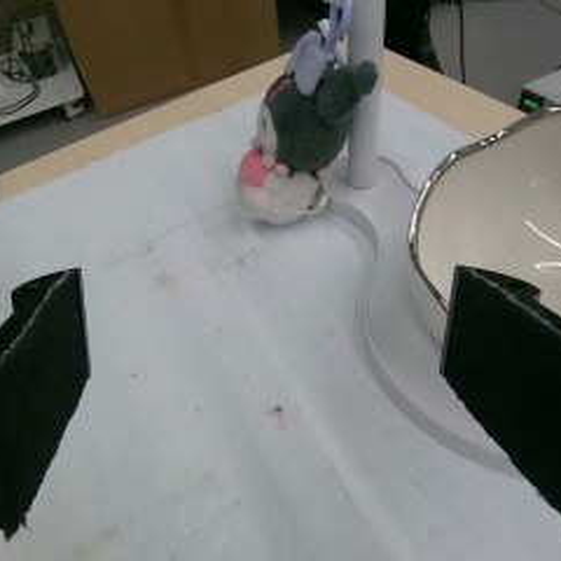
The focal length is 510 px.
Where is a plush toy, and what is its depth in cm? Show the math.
Position in the image: (314, 97)
Endpoints: (266, 98), (348, 133)
Apparent size = √((348 − 266)² + (133 − 98)²) = 89 px
True size ≈ 5.4 cm
Distance from the camera = focal length × true size ÷ apparent size = 510 × 5.4 ÷ 89 = 30.9 cm
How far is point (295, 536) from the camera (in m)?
0.224
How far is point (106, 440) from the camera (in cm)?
27.5
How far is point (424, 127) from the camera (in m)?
0.406
